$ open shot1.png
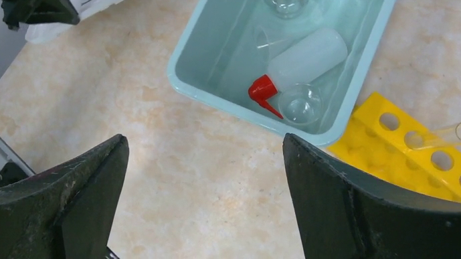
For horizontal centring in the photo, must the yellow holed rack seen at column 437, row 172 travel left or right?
left
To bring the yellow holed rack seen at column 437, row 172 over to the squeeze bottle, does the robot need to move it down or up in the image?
up
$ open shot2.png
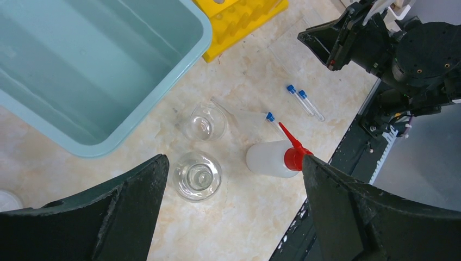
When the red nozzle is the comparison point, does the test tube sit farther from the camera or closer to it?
farther
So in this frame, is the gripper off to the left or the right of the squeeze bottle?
left
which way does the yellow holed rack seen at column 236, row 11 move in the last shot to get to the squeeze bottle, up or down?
down
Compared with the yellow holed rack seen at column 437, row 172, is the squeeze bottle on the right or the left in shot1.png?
left
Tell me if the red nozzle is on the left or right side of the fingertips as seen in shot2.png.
right
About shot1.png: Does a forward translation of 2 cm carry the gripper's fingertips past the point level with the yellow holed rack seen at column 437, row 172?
Nope
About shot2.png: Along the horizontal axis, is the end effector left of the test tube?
Yep
